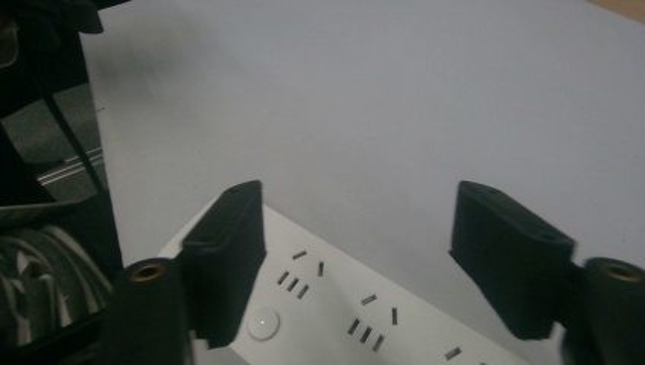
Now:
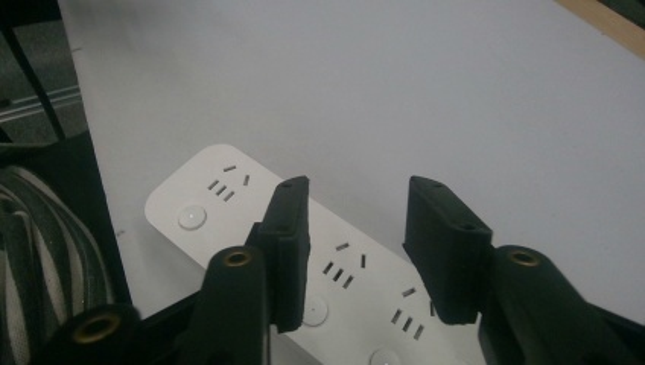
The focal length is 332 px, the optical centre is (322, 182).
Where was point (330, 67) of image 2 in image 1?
[346, 99]
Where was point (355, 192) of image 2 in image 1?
[381, 231]
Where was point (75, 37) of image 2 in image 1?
[99, 98]
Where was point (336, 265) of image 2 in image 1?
[363, 322]
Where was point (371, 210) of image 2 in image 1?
[402, 250]
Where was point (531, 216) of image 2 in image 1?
[596, 244]
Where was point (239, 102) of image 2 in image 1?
[254, 144]
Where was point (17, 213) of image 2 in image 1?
[42, 277]
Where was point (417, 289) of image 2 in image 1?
[463, 349]
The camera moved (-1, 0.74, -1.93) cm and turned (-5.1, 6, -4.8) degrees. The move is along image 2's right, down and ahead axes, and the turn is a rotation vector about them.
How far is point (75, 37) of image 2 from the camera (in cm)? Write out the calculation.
In image 1: (99, 98)
Lens distortion: small
Corrected for the turn = (99, 98) rotated by (5.1, -6, 4.8) degrees = (47, 35)
Parallax in x = 47 - 75 = -28 px
Pixels from centre = 47 - 322 = -275 px
Depth = (focal length · move right - pixels from centre · move ahead) / parallax = (332 · (-1) - (-275) · (-1.93)) / (-28) = (-332 - 530.75) / (-28) = -862.75 / (-28) = 30.8 cm
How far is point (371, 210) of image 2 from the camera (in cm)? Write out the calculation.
In image 1: (402, 250)
Lens distortion: small
Corrected for the turn = (402, 250) rotated by (5.1, -6, 4.8) degrees = (361, 224)
Parallax in y = 224 - 210 = 14 px
Pixels from centre = 224 - 182 = 42 px
Depth = (focal length · move down - pixels from centre · move ahead) / parallax = (332 · 0.74 - 42 · (-1.93)) / 14 = (245.68 - (-81.06)) / 14 = 326.74 / 14 = 23.3 cm
